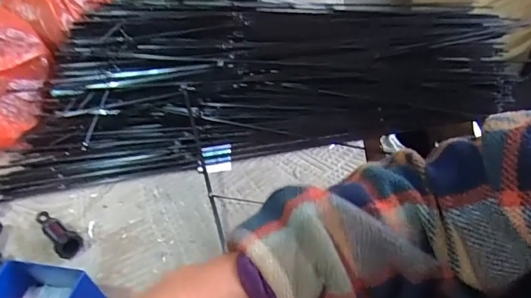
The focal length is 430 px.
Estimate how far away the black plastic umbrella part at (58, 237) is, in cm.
41.2
